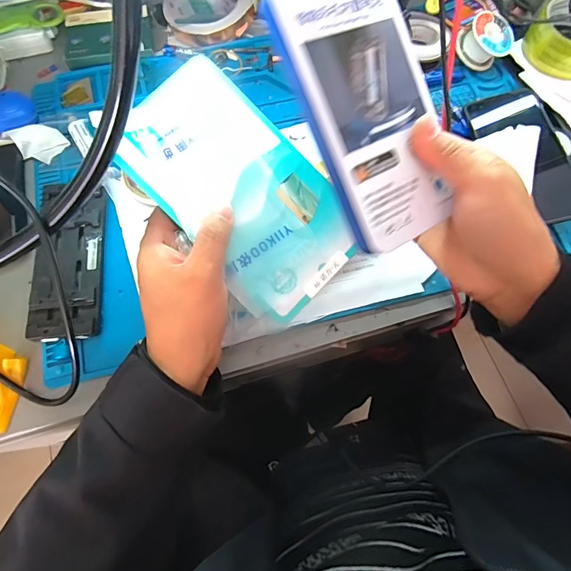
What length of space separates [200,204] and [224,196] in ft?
0.059

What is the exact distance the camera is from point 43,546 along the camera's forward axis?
0.245 m

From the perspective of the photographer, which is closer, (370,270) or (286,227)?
(286,227)

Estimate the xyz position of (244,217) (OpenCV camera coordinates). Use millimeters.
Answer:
(-30, -50, 282)

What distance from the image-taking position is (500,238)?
254 millimetres

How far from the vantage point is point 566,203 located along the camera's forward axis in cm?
41.0

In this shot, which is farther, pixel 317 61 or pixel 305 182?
pixel 305 182

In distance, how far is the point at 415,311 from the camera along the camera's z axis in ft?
1.288

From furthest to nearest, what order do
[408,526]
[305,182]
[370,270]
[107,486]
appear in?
[370,270] > [408,526] > [305,182] > [107,486]

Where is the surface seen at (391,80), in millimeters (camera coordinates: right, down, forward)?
(67, -132, 252)

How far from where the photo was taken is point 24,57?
43.6cm

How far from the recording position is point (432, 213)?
270 mm

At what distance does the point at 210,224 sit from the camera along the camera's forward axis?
0.856 feet

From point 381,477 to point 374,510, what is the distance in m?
0.052

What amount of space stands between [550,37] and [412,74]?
284 mm

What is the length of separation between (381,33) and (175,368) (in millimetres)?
251

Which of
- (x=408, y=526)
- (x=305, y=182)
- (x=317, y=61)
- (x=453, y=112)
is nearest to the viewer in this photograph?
(x=317, y=61)

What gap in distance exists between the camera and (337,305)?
38.2 centimetres

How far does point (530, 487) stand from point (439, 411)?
0.233 meters

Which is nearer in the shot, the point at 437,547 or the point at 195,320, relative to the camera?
the point at 195,320

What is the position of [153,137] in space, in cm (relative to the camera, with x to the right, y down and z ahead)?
(-9.4, -10.6, 26.8)

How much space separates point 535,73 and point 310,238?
364 mm

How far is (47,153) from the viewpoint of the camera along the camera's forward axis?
39.6cm
